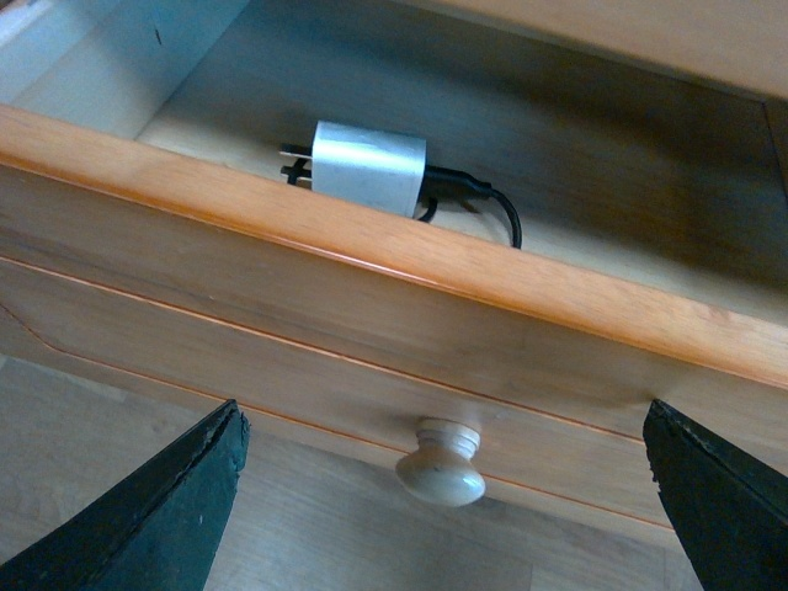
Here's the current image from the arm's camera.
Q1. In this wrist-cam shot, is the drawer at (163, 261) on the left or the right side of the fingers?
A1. Left

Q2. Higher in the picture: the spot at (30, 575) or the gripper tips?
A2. The gripper tips

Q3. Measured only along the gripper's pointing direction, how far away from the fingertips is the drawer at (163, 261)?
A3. 0.5 inches

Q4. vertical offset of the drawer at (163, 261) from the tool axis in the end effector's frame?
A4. Up: 1.1 inches

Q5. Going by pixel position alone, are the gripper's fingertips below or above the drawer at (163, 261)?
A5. Below

